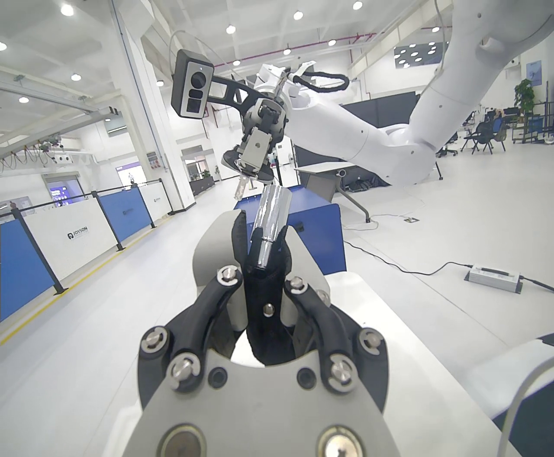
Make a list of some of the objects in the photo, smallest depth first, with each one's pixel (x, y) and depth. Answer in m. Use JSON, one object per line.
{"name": "blue box", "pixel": [317, 221], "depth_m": 0.710}
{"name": "blue barrier panel", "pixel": [321, 233], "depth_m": 0.722}
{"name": "white barrier panel", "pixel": [69, 237], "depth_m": 2.954}
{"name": "black office chair", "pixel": [484, 134], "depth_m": 4.169}
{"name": "blue barrier panel", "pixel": [126, 210], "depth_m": 4.396}
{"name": "white barrier panel", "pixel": [154, 196], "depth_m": 5.635}

